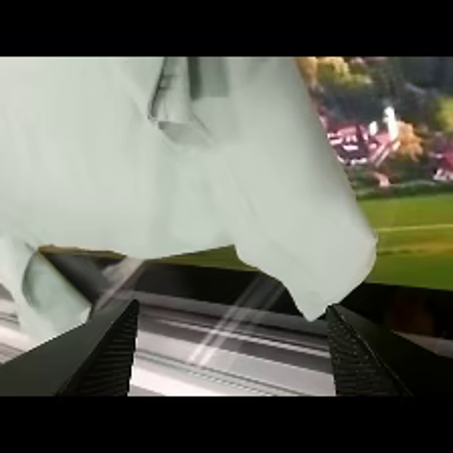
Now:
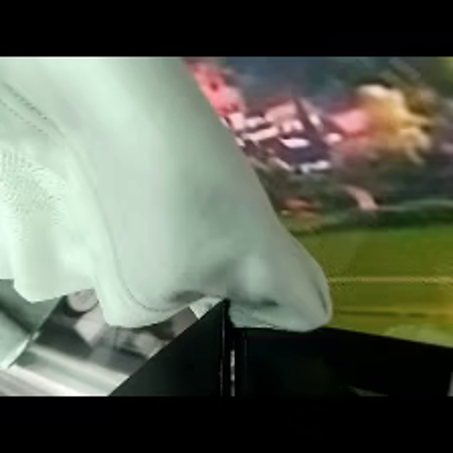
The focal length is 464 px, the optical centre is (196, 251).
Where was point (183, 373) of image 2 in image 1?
on the gripper
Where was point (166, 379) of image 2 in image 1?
on the gripper
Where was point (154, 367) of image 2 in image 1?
on the gripper
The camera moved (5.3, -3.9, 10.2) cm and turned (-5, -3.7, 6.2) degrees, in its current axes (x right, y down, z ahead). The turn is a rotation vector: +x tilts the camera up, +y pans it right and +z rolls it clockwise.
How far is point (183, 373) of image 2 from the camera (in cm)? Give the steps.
In image 1: it moves with the camera, so can't triangulate
Depth by eye: about 11.3 cm
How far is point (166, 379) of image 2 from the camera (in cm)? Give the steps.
In image 1: it moves with the camera, so can't triangulate
Depth by eye: about 11.0 cm
